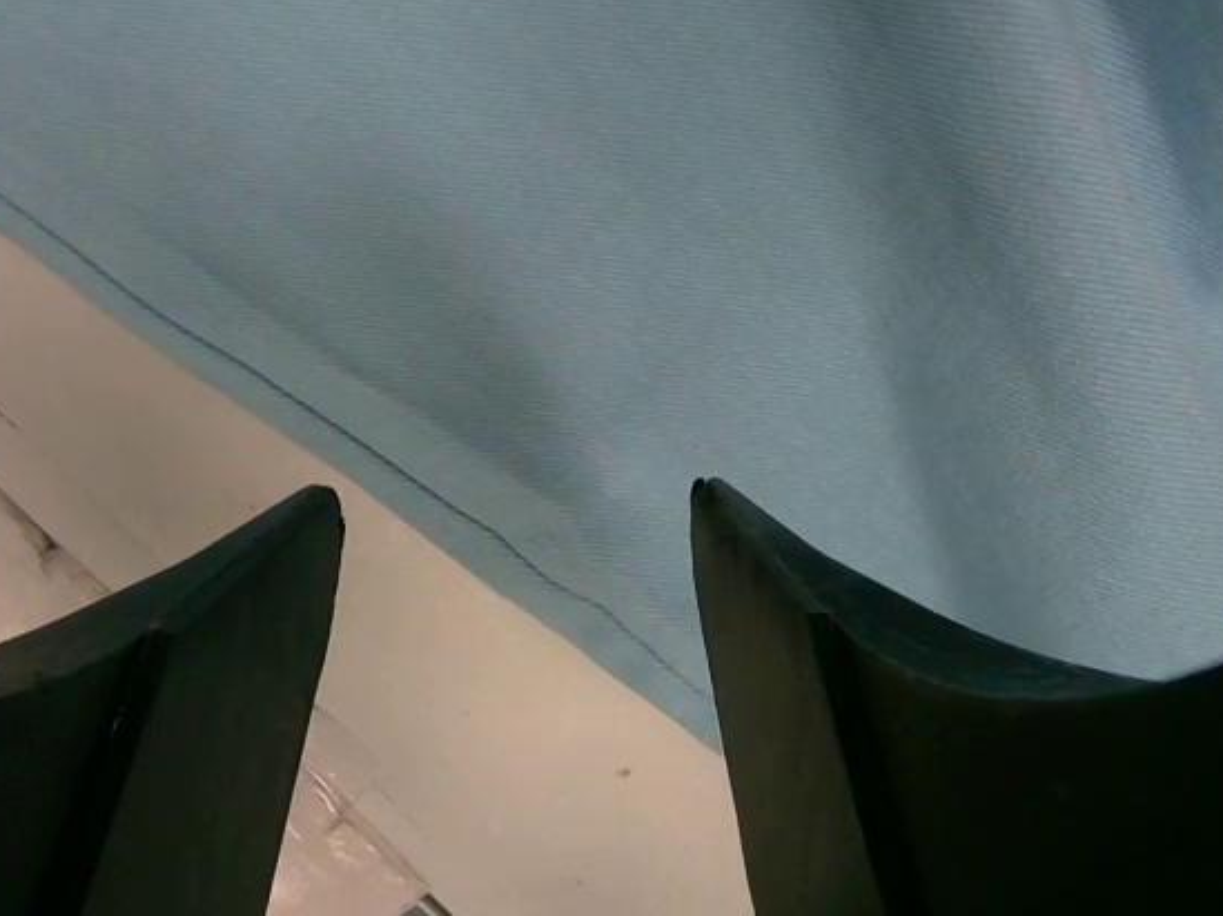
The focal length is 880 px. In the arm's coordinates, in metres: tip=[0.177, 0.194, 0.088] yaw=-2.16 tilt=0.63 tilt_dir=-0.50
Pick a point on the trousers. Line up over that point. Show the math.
Trousers: at (609, 137)
Where the gripper would land: (541, 408)
Error right in the picture: about 0.016 m
Error up in the picture: about 0.061 m
Picture right, in the arm's axes = (cos(yaw), sin(yaw)) = (cos(-2.16), sin(-2.16)) = (-0.556, -0.831)
Picture up, in the arm's axes = (-sin(yaw), cos(yaw)) = (0.831, -0.556)
Move = error right * picture right + error up * picture up = 0.016 * (-0.556, -0.831) + 0.061 * (0.831, -0.556) = (0.042, -0.047) m
New position = tip + move = (0.177, 0.194) + (0.042, -0.047) = (0.219, 0.147) m
Length of the move = sqrt(0.042^2 + (-0.047)^2) = 0.063 m
Lined up to begin with (within 0.02 m)? 0.063 >= 0.02, so no
